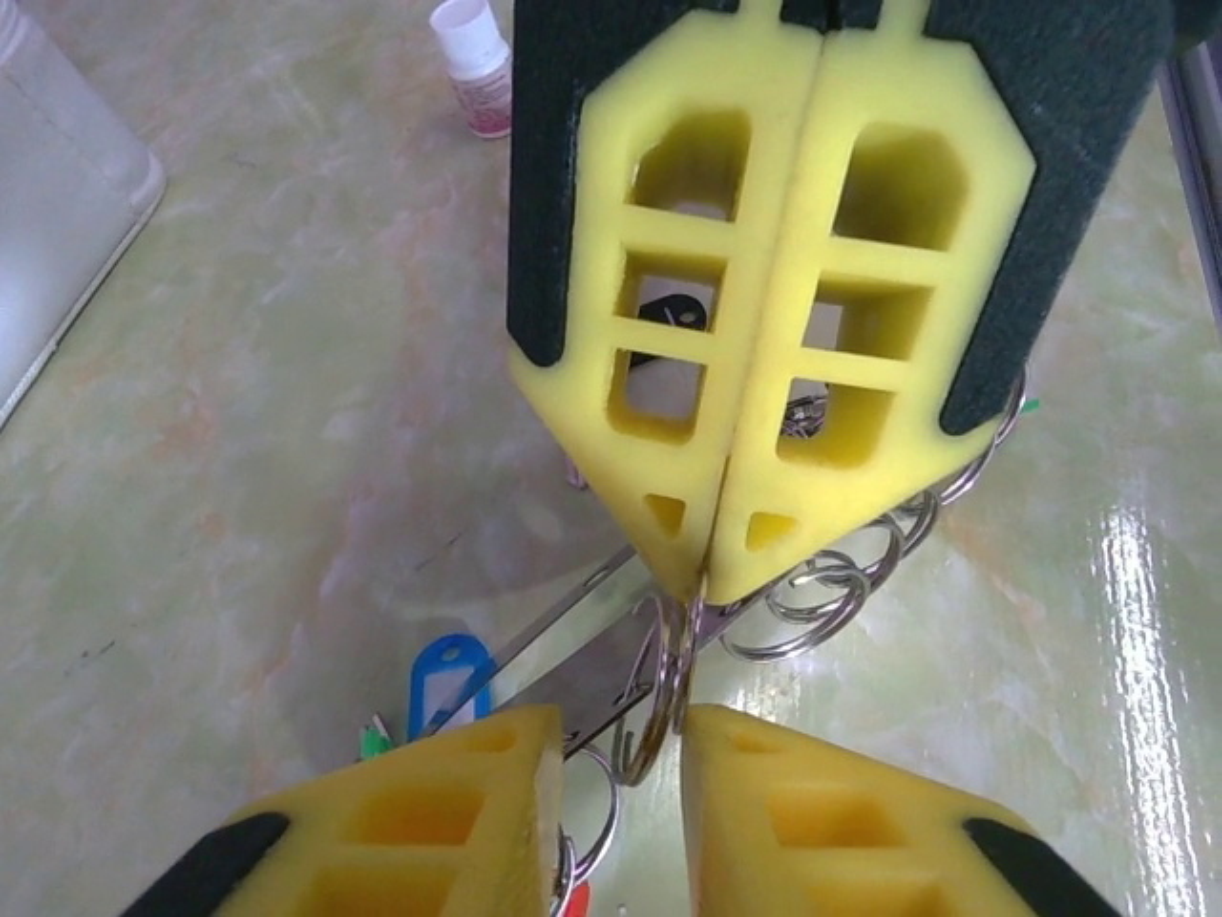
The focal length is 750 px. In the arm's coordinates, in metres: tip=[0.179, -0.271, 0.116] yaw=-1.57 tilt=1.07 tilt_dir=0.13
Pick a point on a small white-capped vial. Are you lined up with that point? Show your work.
Small white-capped vial: at (472, 56)
Going straight down, the gripper lands at: (721, 799)
Error right in the picture ≈ -0.080 m
Error up in the picture ≈ 0.274 m
Picture right, in the arm's axes = (cos(yaw), sin(yaw)) = (cos(-1.57), sin(-1.57)) = (0.001, -1.000)
Picture up, in the arm's axes = (-sin(yaw), cos(yaw)) = (1.000, 0.001)
Move = error right · picture right + error up · picture up = -0.080 · (0.001, -1.000) + 0.274 · (1.000, 0.001) = (0.274, 0.080) m
New position = tip + move = (0.179, -0.271) + (0.274, 0.080) = (0.453, -0.191) m
Length of the move = √(0.274² + 0.080²) = 0.285 m
Lined up (within 0.02 m)? 0.285 ≥ 0.02, so no
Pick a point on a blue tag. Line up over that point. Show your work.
Blue tag: at (447, 682)
Going straight down, the gripper lands at: (721, 799)
Error right in the picture ≈ -0.074 m
Error up in the picture ≈ 0.030 m
Picture right, in the arm's axes = (cos(yaw), sin(yaw)) = (cos(-1.57), sin(-1.57)) = (0.001, -1.000)
Picture up, in the arm's axes = (-sin(yaw), cos(yaw)) = (1.000, 0.001)
Move = error right · picture right + error up · picture up = -0.074 · (0.001, -1.000) + 0.030 · (1.000, 0.001) = (0.030, 0.074) m
New position = tip + move = (0.179, -0.271) + (0.030, 0.074) = (0.209, -0.197) m
Length of the move = √(0.030² + 0.074²) = 0.080 m
Lined up to begin with (within 0.02 m)? 0.080 ≥ 0.02, so no
